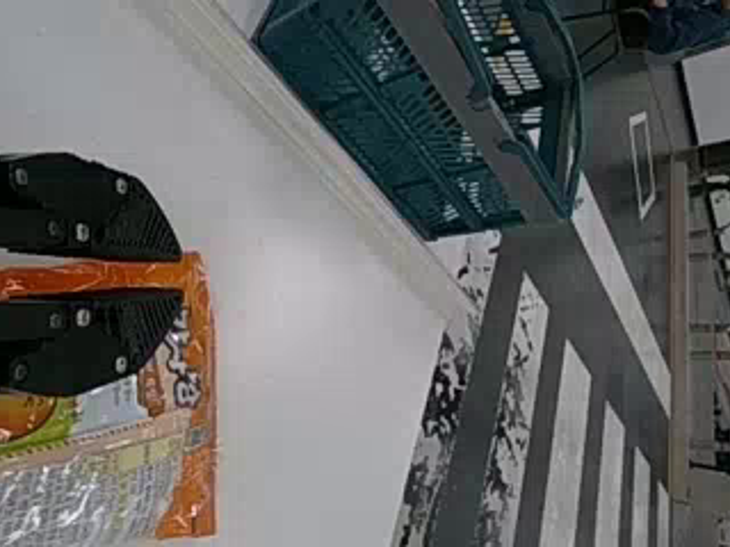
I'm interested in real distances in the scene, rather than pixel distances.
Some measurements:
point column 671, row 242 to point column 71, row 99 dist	7.6m
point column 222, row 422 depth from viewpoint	0.3m
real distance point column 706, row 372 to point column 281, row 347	7.7m
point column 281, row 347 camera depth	0.4m
